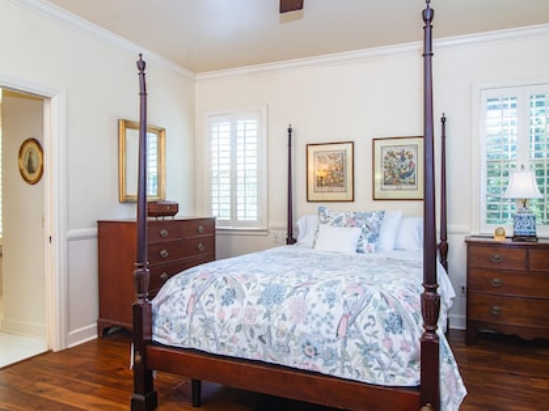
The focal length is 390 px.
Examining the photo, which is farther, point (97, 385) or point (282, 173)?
point (282, 173)

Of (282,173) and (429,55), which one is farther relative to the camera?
(282,173)

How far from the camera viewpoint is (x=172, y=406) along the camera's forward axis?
2501 mm

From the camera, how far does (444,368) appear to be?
5.73 ft

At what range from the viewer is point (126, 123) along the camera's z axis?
13.3 ft

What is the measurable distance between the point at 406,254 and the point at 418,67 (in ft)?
6.61

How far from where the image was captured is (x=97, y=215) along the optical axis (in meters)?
3.85

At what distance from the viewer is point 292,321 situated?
206 cm

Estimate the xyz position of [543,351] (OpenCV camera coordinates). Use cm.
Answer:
(225, 122, 311)

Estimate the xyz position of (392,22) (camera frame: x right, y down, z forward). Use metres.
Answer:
(1.07, -1.64, 3.46)

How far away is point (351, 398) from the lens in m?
1.89

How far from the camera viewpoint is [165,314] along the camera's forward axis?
8.06 ft

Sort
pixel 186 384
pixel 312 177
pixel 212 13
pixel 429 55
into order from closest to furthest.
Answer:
pixel 429 55 < pixel 186 384 < pixel 212 13 < pixel 312 177

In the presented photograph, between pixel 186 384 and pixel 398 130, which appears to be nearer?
pixel 186 384

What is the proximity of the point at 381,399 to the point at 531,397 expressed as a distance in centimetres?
130

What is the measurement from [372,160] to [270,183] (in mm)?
1240

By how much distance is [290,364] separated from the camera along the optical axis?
6.73ft

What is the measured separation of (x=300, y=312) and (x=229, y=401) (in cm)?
94

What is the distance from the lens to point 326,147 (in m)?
4.35

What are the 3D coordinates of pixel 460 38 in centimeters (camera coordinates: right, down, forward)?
(181, -162, 367)

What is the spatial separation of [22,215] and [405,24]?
400cm

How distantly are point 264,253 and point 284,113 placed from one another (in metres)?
1.95

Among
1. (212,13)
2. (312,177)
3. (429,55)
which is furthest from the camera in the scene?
(312,177)
